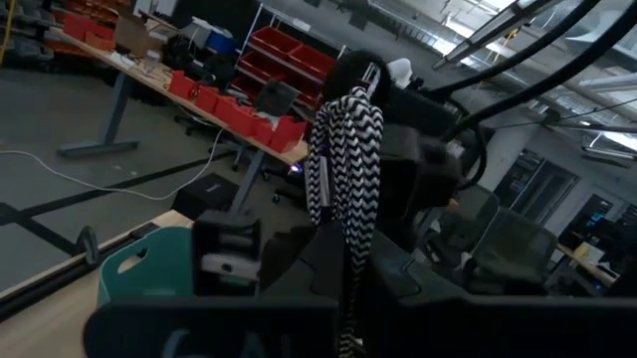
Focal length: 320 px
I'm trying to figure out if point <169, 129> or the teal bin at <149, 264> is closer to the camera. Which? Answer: The teal bin at <149, 264>.
